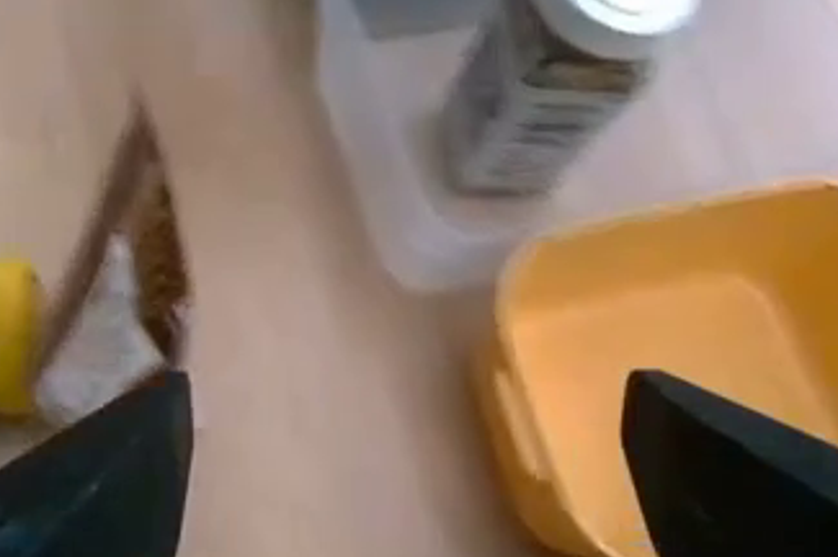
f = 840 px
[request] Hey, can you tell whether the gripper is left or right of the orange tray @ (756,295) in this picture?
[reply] Left
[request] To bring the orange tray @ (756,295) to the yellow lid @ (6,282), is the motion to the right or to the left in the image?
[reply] Left
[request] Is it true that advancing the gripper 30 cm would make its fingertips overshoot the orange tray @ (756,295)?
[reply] Yes
